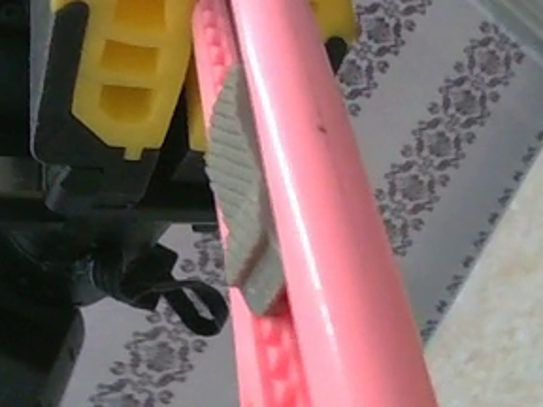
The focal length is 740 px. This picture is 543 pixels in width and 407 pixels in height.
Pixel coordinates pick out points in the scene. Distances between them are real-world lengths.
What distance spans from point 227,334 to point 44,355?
51.6 centimetres

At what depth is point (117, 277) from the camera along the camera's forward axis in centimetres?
24.5

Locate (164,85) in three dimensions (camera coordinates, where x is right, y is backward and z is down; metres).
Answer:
(-0.020, -0.141, -0.022)

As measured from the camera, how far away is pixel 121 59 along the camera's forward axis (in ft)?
0.445

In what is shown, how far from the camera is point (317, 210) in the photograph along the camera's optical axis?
8.4cm

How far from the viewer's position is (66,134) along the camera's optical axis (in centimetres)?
14.5

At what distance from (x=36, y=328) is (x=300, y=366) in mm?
195

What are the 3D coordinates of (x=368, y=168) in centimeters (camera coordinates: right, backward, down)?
(10.7, -81.4, -3.9)

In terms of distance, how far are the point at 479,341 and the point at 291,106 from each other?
24.49 inches

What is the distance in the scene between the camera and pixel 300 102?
0.302 ft

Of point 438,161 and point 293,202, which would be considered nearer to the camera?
point 293,202

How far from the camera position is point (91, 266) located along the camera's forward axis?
23.8cm

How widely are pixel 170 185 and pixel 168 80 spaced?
40mm

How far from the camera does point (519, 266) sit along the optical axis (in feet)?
2.250

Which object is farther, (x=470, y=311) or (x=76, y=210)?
(x=470, y=311)

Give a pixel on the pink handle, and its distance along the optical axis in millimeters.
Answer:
[323,287], 80 millimeters

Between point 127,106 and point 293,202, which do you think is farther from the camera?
point 127,106

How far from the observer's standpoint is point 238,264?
95 mm
